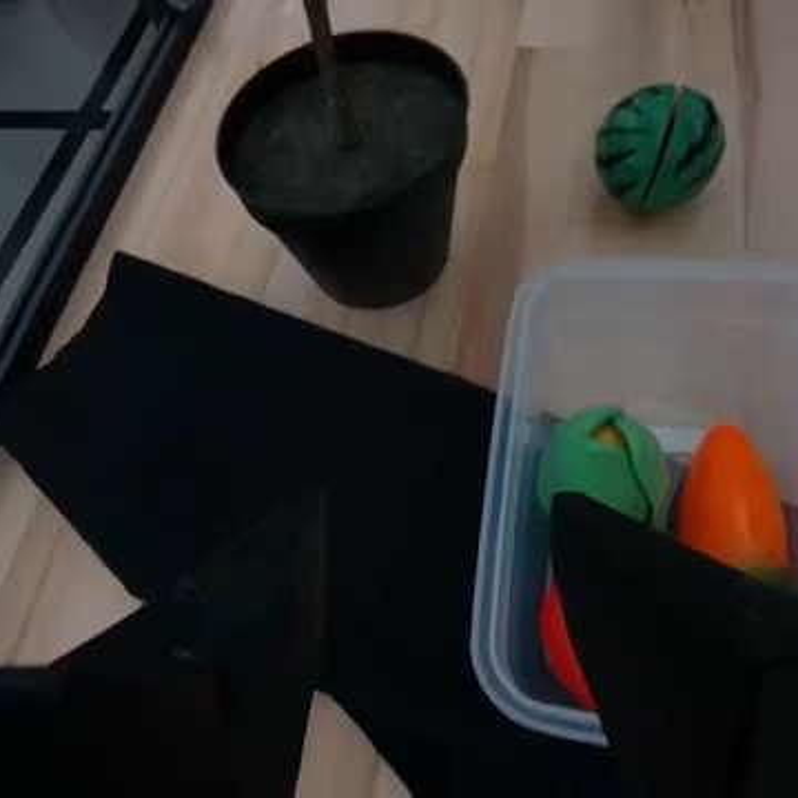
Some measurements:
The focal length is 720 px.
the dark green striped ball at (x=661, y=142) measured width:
0.062 metres
